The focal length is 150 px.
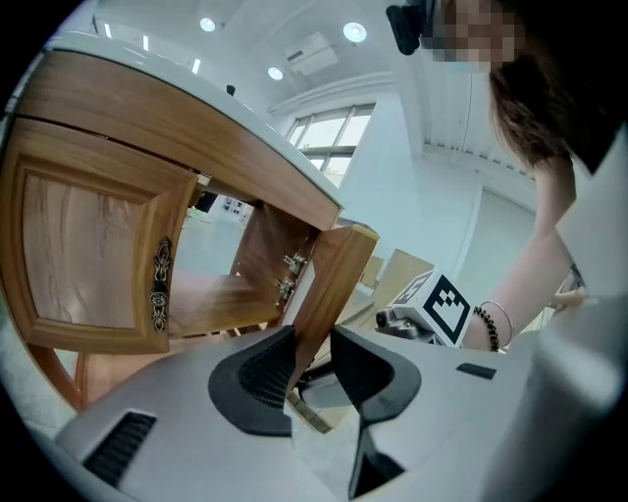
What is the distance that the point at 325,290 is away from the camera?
10.1 cm

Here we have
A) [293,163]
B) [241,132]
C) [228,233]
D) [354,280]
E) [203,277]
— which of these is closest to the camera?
[354,280]

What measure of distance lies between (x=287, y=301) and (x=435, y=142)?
3.090 meters

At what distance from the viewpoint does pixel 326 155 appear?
11.081 ft

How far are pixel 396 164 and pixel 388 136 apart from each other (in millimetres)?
726

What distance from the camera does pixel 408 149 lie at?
6.735 ft

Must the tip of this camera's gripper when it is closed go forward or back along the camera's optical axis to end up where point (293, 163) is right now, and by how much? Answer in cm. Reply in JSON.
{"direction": "forward", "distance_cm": 9.5}

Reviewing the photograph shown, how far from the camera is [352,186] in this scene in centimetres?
261.4

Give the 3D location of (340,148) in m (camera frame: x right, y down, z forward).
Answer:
(0.664, -2.467, 3.107)

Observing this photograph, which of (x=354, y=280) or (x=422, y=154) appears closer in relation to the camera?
(x=354, y=280)

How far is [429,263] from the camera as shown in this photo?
175.3 cm

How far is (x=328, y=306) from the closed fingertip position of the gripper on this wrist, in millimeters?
17

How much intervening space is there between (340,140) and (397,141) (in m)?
1.546

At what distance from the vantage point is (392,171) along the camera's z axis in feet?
7.214

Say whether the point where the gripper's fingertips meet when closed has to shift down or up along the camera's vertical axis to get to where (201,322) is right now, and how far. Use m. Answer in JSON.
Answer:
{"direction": "down", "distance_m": 0.092}

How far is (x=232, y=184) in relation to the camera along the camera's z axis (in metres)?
0.161

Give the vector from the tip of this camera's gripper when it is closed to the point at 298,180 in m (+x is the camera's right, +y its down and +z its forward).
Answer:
(-0.032, -0.169, 0.120)

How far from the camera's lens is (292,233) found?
0.416m

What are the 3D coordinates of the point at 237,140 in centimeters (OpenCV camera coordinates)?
(-9.0, -13.2, 14.1)

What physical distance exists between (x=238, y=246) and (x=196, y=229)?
3.407 feet

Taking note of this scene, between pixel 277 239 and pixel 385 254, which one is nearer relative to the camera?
pixel 277 239

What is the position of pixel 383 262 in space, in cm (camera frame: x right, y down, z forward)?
(107.2, 17.2, 214.6)

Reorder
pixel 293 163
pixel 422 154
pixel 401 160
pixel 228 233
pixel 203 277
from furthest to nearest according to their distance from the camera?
pixel 401 160
pixel 422 154
pixel 228 233
pixel 203 277
pixel 293 163

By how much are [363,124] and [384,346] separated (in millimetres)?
4417

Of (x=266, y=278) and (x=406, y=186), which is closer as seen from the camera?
(x=266, y=278)

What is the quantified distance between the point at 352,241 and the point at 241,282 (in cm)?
46.2

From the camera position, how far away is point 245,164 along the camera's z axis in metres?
0.162
